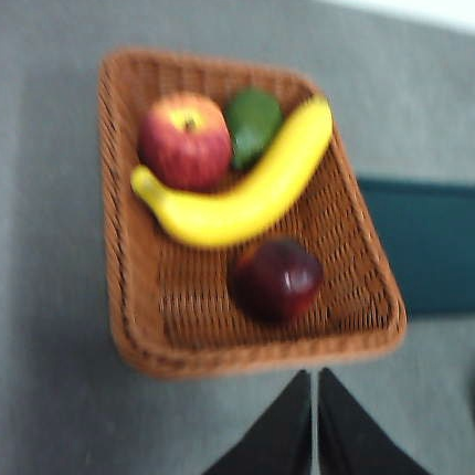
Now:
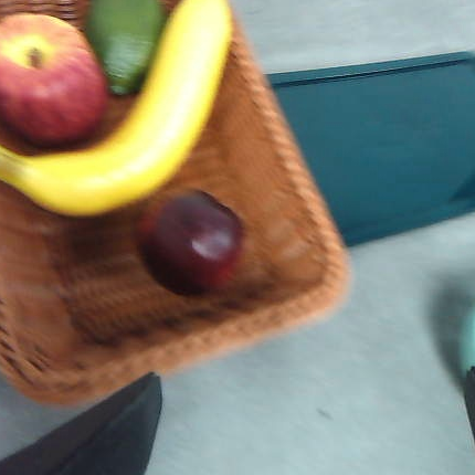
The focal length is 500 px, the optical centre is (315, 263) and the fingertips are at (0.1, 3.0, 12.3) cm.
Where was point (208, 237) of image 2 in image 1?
[297, 272]
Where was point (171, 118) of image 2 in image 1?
[278, 186]
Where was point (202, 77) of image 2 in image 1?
[305, 162]
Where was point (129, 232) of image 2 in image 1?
[223, 271]
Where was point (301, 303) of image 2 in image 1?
[365, 339]
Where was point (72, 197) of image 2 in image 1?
[191, 228]
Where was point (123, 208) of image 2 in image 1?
[223, 248]
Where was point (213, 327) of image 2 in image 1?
[290, 342]
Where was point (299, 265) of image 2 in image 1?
[364, 315]
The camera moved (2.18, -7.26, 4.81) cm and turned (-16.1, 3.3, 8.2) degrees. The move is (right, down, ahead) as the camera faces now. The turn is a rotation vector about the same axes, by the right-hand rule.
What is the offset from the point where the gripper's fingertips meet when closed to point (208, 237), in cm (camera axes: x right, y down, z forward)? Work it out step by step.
Same point in image 1: (297, 272)
Lens distortion: small
Corrected for the turn = (297, 272) rotated by (16.1, -3.3, -8.2) degrees = (258, 133)
Parallax in y = 133 - 237 = -104 px
Pixels from centre = 133 - 263 = -130 px
Depth = (focal length × move down - pixels from centre × move ahead) / parallax = (500 × (-7.26) - (-130) × 4.81) / (-104) = (-3630 - (-625.3)) / (-104) = -3004.7 / (-104) = 28.9 cm
Right of the camera = (x - centre x) × depth / focal length = (208 - 315) × 28.9 / 500 = -6.2 cm
Down from the camera = (y - centre y) × depth / focal length = (237 - 263) × 28.9 / 500 = -1.5 cm
From the fingertips = (right, down, depth) - fingertips = (-6.2, -1.5, 28.9) - (0.1, 3.0, 12.3) = (-6.3, -4.5, 16.6) cm
Between the fingers? no
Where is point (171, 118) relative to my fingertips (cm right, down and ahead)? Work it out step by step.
Same point in image 1: (278, 186)
Lens distortion: small
Corrected for the turn = (278, 186) rotated by (16.1, -3.3, -8.2) degrees = (222, 40)
Parallax in y = 40 - 118 = -78 px
Pixels from centre = 40 - 263 = -223 px
Depth = (focal length × move down - pixels from centre × move ahead) / parallax = (500 × (-7.26) - (-223) × 4.81) / (-78) = (-3630 - (-1072.63)) / (-78) = -2557.37 / (-78) = 32.8 cm
Right of the camera = (x - centre x) × depth / focal length = (171 - 315) × 32.8 / 500 = -9.4 cm
Down from the camera = (y - centre y) × depth / focal length = (118 - 263) × 32.8 / 500 = -9.5 cm
From the fingertips = (right, down, depth) - fingertips = (-9.4, -9.5, 32.8) - (0.1, 3.0, 12.3) = (-9.5, -12.5, 20.5) cm
Between the fingers? no
